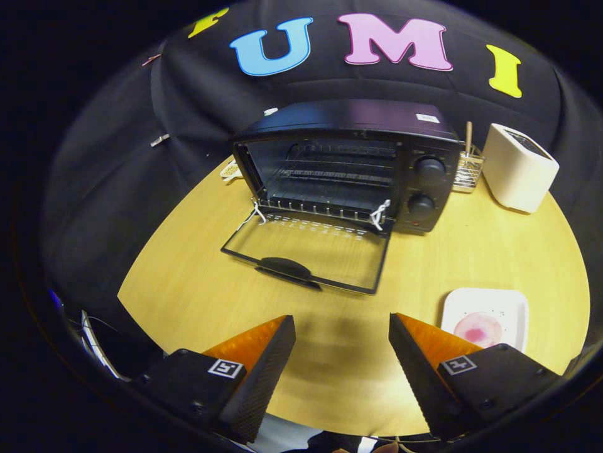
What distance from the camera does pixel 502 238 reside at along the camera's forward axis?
0.24 meters

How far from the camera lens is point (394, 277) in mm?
275

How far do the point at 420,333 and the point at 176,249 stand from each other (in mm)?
576

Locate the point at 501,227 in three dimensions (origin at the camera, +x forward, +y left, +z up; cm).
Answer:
(25.1, -37.1, 0.3)

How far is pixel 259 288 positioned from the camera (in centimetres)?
33.3

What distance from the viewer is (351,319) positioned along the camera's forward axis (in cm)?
25.3

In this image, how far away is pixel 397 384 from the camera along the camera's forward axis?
0.17 meters

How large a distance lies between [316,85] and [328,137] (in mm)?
557

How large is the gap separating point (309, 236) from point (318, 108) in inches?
10.93

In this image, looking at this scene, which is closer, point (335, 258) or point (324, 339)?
point (324, 339)

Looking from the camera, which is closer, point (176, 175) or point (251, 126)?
point (251, 126)

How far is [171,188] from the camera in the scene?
794 mm

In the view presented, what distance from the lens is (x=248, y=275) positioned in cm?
35.8

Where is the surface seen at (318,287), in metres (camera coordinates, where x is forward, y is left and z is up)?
(0.299, -0.024, -0.106)

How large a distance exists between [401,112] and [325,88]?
1.592 feet

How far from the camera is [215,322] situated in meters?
0.31

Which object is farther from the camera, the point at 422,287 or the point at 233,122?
the point at 233,122

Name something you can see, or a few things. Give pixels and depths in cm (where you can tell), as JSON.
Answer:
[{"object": "round wooden table", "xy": [200, 296], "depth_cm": 35.9}, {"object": "small wire holder", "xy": [468, 171]}, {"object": "black toaster oven", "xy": [351, 163]}, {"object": "white square plate", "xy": [505, 307], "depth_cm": 16.2}, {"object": "white boxy appliance", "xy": [519, 167]}]
